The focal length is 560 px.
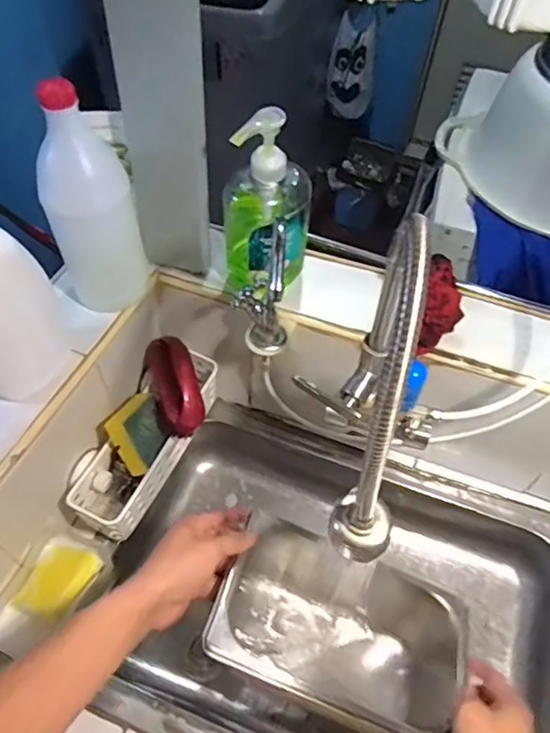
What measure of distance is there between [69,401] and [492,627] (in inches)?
24.46

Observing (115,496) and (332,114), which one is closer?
(115,496)

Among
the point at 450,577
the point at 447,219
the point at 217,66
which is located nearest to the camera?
the point at 450,577

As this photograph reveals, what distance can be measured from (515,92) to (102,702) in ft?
3.832

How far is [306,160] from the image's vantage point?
7.157ft

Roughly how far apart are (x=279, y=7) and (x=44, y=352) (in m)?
1.276

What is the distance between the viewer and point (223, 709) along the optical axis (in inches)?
28.19

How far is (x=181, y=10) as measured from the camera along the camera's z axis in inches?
18.43

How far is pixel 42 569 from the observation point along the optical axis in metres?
0.642

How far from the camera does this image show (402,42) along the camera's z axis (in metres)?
2.038

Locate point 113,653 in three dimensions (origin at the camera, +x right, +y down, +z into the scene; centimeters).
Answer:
(-13.3, 23.6, 45.9)

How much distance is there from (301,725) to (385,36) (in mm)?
2133

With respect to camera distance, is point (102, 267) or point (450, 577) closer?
point (102, 267)

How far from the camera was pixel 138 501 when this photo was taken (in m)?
0.688

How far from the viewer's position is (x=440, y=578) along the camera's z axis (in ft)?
2.564

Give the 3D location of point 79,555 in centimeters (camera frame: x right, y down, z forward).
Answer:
(-22.6, 21.9, 64.6)

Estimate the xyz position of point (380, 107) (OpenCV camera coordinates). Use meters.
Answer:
(0.410, -1.006, 2.167)

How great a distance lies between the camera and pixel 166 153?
0.565 m

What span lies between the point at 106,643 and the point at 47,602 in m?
0.193

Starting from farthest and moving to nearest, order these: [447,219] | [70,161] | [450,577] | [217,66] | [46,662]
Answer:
[217,66]
[447,219]
[450,577]
[70,161]
[46,662]

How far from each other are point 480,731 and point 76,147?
0.604 meters

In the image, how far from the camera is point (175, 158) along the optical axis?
0.569 m
